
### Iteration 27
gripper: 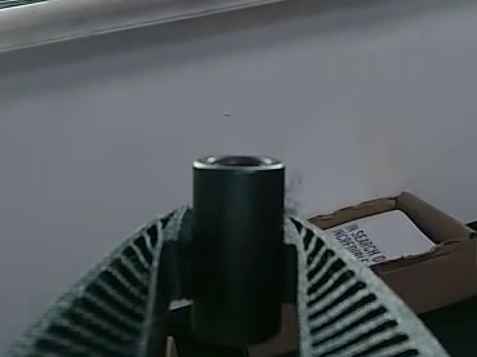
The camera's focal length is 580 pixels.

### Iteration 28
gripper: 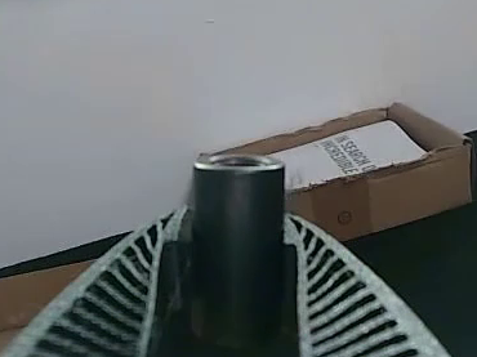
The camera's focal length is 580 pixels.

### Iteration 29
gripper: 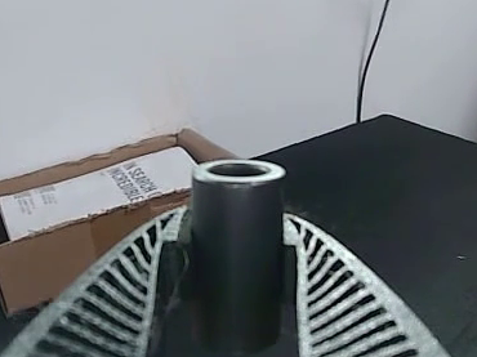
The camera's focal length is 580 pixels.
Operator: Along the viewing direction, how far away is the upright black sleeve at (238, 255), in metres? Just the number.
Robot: 0.12
